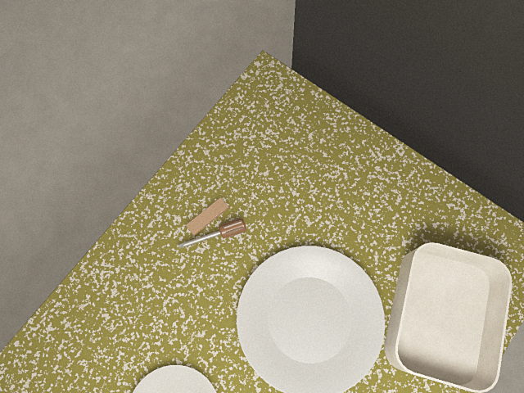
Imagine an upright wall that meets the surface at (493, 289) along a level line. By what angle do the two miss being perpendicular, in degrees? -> 89
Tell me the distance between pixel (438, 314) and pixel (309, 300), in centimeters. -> 23.3
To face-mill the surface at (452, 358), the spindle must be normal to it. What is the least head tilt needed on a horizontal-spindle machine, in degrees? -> 90
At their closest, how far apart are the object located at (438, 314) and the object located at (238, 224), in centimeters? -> 29.5
